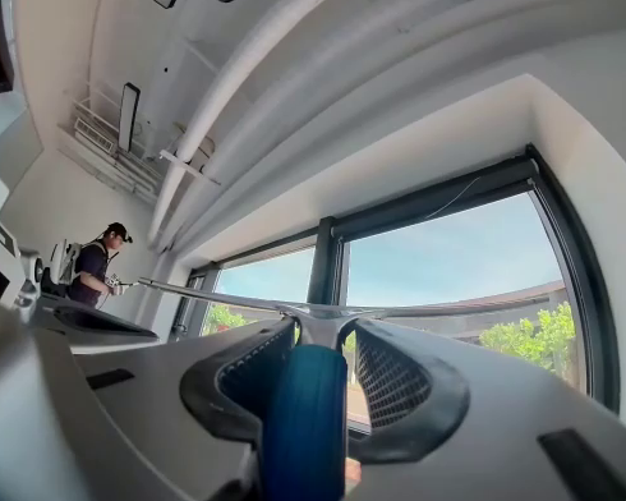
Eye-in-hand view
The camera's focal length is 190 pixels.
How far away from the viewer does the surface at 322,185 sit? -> Roughly 74 centimetres.
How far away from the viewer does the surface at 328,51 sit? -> Roughly 41 centimetres.
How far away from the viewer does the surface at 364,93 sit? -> Roughly 54 centimetres.
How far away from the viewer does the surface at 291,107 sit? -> Roughly 63 centimetres.
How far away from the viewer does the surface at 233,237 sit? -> Roughly 135 centimetres.
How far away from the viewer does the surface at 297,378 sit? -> Roughly 9 centimetres.
